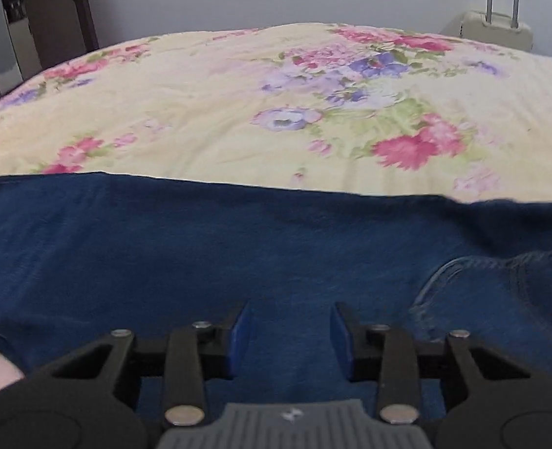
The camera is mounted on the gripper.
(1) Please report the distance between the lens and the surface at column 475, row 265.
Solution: It's roughly 215 millimeters from the lens.
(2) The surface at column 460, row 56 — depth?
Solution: About 576 millimeters.
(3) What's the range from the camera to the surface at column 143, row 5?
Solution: 1934 millimeters from the camera.
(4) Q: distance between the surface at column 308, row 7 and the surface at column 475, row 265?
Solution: About 1879 millimeters apart.
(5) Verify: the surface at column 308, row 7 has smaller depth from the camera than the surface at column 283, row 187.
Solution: no
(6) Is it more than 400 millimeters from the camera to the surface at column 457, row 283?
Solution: no
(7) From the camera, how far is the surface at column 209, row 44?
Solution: Estimated at 756 millimeters.
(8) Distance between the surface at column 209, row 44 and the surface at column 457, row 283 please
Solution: That's roughly 758 millimeters.
